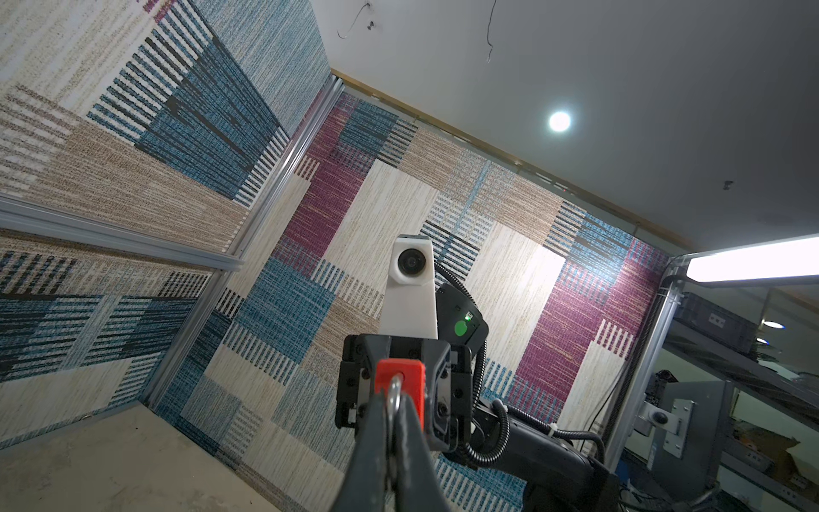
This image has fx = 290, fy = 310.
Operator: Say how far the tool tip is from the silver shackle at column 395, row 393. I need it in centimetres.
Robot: My estimate: 0.8 cm.
